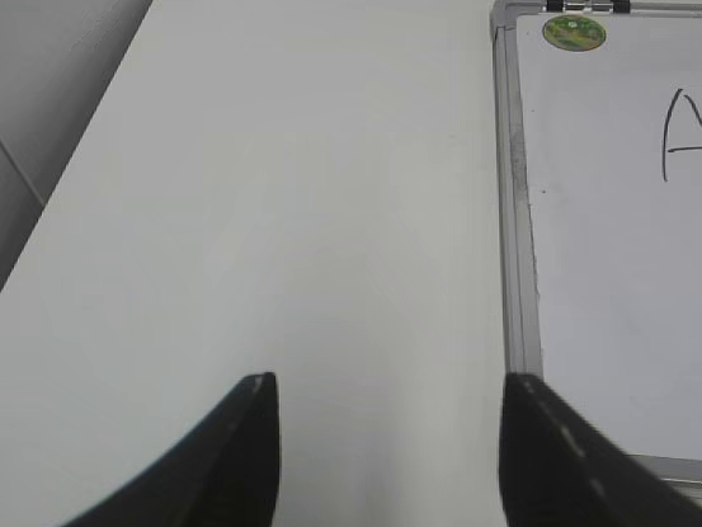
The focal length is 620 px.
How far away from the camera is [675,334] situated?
38.5 cm

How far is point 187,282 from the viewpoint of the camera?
0.429 meters

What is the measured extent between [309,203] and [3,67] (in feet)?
0.888

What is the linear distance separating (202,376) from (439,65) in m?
0.347

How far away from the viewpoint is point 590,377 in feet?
1.216

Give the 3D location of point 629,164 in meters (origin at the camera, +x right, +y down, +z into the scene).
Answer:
(0.212, -0.075, 0.472)

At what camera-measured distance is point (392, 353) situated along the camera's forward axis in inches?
15.31

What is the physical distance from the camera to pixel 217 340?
0.400 meters

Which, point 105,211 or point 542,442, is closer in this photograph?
point 542,442

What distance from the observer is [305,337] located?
0.399m

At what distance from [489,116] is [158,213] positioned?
27.6cm

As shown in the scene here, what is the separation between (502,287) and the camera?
1.356 ft

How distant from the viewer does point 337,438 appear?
0.358m

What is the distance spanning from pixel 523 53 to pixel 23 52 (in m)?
0.427

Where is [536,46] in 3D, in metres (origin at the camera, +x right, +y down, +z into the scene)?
(0.169, -0.198, 0.566)

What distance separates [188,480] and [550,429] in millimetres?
52

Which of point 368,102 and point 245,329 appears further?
point 368,102

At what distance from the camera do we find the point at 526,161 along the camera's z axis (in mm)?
480

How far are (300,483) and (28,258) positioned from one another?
0.840 feet

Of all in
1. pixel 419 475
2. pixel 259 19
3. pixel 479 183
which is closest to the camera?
pixel 419 475

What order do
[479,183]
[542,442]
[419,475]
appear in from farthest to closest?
[479,183], [419,475], [542,442]

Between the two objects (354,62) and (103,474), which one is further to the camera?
(354,62)

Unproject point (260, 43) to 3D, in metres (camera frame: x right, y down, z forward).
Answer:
(-0.085, -0.208, 0.594)
